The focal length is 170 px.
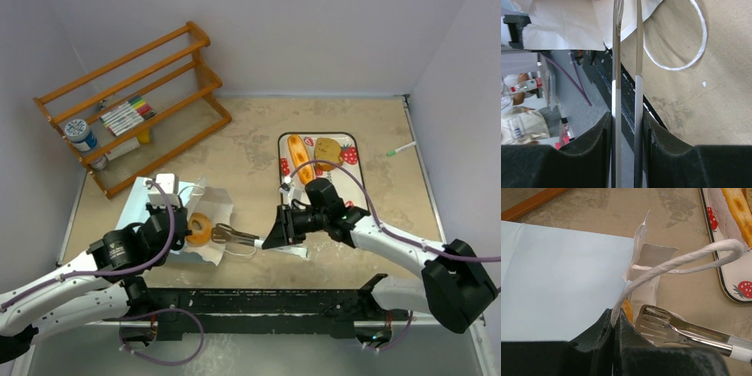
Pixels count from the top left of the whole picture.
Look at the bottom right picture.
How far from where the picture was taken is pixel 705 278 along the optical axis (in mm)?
385

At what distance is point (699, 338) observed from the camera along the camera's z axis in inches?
9.58

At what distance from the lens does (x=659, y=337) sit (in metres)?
0.261

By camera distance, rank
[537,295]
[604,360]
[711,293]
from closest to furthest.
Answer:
[604,360] < [537,295] < [711,293]

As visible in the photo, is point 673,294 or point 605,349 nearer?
point 605,349

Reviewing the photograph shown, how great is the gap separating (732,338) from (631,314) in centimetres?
15.8

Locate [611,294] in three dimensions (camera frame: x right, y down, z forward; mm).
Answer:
(-28, 23, 320)

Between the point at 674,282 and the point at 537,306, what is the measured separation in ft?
0.913

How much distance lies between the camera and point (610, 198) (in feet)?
1.316

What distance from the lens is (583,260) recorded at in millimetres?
335

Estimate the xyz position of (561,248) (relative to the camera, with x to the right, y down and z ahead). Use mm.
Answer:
(-132, -67, 342)

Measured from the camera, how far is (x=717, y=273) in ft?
1.289

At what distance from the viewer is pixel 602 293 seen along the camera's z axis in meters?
0.320

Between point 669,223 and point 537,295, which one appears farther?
point 669,223

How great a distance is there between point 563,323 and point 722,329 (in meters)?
0.323

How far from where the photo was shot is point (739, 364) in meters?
0.343

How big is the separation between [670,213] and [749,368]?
0.382 meters

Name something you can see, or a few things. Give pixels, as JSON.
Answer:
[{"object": "white string handle", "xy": [675, 261]}, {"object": "donut", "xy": [627, 310]}]
